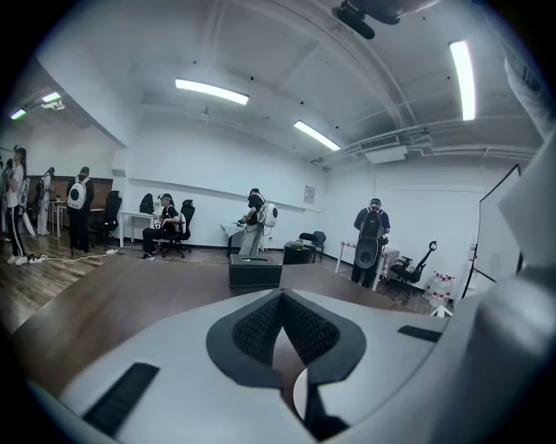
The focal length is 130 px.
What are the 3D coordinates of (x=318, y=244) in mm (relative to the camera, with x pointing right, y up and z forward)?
(1217, -735, 4146)

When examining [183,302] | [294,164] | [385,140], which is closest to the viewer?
[183,302]

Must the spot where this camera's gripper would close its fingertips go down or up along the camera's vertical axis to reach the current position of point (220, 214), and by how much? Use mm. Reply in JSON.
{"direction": "up", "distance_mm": 269}

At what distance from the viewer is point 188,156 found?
2.763 m

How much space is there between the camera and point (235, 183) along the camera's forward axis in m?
3.460

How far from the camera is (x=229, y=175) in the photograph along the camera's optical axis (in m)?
3.351

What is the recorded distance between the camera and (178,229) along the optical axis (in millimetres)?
2326

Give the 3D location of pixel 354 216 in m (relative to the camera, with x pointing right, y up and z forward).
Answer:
(2.274, 0.190, 3.785)

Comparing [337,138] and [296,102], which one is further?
[337,138]

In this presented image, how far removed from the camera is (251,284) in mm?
531

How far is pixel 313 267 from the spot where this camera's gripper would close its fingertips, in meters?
0.874

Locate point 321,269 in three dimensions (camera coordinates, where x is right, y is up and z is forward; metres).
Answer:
(0.287, -0.337, 0.891)

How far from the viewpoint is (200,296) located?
407 mm

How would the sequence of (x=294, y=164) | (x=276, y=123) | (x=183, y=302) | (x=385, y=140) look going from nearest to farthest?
(x=183, y=302), (x=385, y=140), (x=276, y=123), (x=294, y=164)

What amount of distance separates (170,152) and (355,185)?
535.8 centimetres

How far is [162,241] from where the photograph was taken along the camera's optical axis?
259.9 centimetres

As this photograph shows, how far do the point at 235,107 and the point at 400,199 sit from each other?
15.460 feet

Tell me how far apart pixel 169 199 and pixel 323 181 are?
15.997 ft

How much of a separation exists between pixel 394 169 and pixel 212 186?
16.179 ft

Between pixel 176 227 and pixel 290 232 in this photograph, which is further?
pixel 290 232

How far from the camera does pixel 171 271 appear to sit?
0.499 m

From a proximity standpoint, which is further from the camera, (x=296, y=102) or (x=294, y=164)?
(x=294, y=164)

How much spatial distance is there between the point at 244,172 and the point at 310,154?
2277mm

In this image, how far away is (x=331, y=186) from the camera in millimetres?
4630

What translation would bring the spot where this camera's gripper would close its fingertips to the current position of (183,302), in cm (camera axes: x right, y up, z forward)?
(-33.9, -22.0, 23.7)

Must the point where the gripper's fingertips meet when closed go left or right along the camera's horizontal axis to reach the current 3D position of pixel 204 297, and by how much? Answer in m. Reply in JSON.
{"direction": "left", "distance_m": 0.290}

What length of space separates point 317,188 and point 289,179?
1232mm
